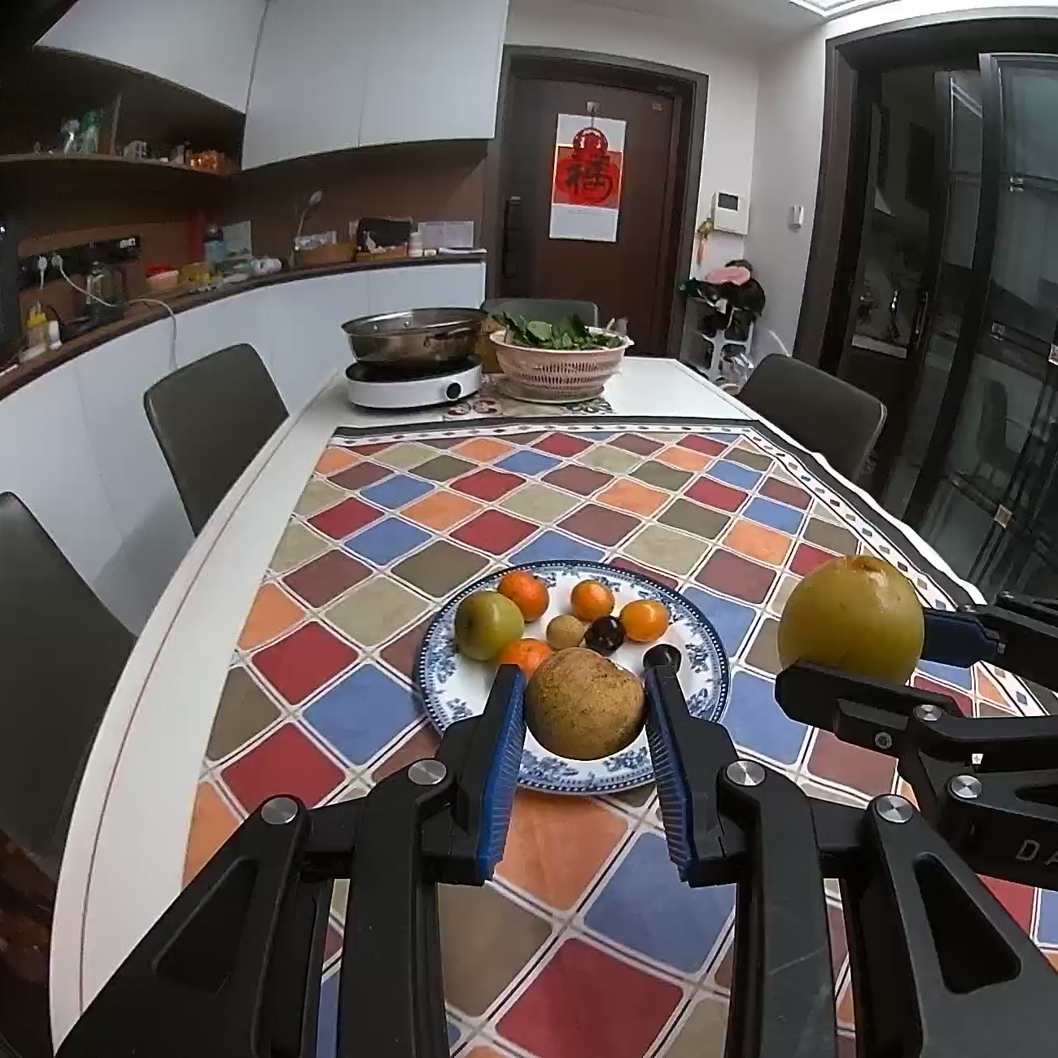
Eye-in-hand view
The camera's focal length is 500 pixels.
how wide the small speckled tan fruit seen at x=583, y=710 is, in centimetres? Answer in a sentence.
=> In reality, the small speckled tan fruit seen at x=583, y=710 is 2.7 centimetres wide.
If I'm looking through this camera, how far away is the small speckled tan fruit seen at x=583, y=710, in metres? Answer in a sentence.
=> From where the picture was taken, the small speckled tan fruit seen at x=583, y=710 is about 0.102 metres away.
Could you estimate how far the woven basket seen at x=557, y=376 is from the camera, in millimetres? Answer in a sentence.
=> Seen from the camera, the woven basket seen at x=557, y=376 lies at a depth of 777 millimetres.
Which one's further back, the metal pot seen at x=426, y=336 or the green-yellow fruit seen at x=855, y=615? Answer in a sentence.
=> Ranking the metal pot seen at x=426, y=336 and the green-yellow fruit seen at x=855, y=615 by depth, the farther comes out as the metal pot.
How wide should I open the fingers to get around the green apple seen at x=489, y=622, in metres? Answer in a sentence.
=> The breadth of the green apple seen at x=489, y=622 is about 0.049 metres.
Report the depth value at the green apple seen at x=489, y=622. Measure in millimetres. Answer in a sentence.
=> The green apple seen at x=489, y=622 has a depth from the camera of 325 millimetres.
